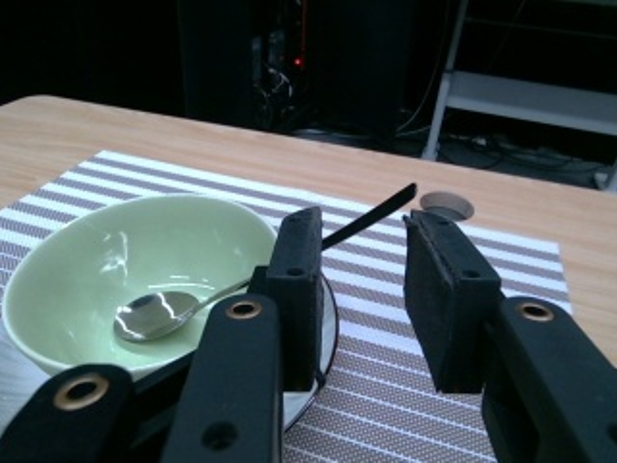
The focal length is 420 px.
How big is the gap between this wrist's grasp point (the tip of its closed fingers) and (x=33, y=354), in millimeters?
131

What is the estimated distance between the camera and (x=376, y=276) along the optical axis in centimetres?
30.3

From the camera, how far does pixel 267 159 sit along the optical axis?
44.5cm

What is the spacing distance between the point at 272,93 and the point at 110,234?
1.596 meters

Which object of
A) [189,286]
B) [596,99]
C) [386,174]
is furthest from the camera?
[596,99]

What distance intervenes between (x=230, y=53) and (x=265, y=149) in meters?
1.117

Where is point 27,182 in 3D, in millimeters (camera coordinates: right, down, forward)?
(-257, -45, 396)

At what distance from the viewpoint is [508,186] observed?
1.349 ft

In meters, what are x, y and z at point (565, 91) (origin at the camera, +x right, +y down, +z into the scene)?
(0.971, -0.528, 1.522)

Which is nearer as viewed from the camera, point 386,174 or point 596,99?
point 386,174

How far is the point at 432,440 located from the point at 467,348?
6.26 inches

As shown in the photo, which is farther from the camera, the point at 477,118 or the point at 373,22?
the point at 477,118

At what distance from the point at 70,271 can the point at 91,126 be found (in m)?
0.342

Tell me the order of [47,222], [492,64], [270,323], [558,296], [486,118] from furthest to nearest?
[486,118] → [492,64] → [47,222] → [558,296] → [270,323]

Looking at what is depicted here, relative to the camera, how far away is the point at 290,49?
1852 mm

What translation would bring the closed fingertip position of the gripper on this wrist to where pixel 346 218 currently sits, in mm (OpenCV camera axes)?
(18, -17, 248)

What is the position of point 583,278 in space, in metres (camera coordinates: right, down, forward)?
(0.207, 0.036, 0.304)

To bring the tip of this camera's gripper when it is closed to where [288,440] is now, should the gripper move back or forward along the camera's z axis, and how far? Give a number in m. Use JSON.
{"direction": "forward", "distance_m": 0.095}

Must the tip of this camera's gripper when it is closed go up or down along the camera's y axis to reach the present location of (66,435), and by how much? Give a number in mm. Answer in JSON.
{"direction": "down", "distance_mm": 17}

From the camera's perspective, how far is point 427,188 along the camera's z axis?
0.405m

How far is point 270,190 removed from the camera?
39.5 cm

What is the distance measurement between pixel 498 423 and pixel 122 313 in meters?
0.210

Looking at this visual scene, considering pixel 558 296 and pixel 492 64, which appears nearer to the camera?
pixel 558 296

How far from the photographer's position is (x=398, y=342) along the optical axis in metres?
0.256

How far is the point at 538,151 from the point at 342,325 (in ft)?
6.596

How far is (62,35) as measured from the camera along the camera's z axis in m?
1.257

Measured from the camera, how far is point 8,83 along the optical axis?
1177mm
